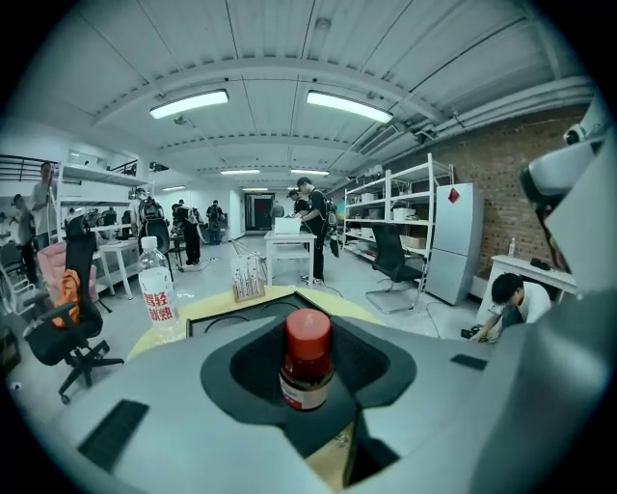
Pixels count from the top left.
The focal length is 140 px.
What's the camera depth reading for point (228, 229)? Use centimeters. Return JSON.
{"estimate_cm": 482}
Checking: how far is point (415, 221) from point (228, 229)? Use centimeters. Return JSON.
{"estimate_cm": 534}
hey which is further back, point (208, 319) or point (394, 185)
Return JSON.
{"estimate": "point (394, 185)"}
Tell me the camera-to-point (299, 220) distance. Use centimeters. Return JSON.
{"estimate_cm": 182}
